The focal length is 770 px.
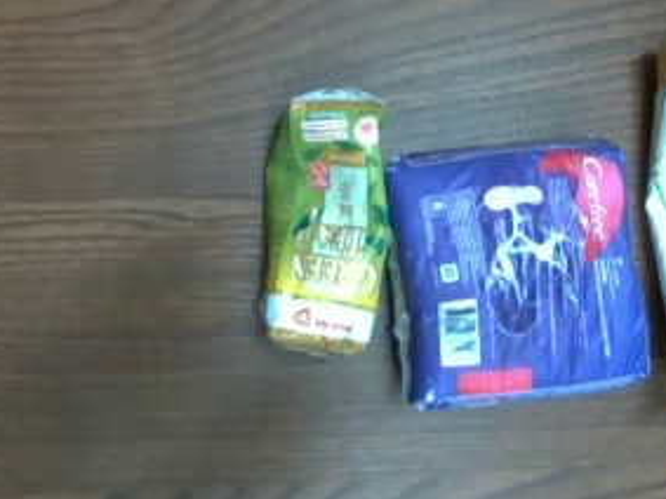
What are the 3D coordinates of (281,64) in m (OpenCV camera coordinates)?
(-0.030, -0.106, 0.435)

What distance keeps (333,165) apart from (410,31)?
0.104m

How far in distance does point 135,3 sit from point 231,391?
0.744 feet

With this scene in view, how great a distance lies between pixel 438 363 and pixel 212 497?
0.152 meters

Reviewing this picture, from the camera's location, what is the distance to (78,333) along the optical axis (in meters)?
0.424

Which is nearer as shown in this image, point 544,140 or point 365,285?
point 365,285

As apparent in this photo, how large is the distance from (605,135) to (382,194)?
0.489 feet

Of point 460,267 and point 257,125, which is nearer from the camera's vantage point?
point 460,267

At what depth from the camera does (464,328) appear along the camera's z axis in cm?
37.7

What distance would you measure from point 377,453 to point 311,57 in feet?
0.746

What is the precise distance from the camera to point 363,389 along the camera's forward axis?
432 millimetres

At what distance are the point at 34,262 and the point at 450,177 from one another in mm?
233

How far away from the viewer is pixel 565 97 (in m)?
0.444

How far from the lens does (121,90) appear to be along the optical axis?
430mm

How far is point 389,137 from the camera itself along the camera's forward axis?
0.438 meters

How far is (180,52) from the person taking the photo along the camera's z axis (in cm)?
43.3

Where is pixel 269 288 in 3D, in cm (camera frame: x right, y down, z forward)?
(-3.3, 2.0, 39.9)

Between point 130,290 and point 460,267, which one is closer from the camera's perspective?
point 460,267

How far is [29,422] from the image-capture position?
42.1 cm

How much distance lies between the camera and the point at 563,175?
382 mm

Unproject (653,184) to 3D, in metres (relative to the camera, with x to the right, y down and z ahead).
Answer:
(0.179, -0.036, 0.428)
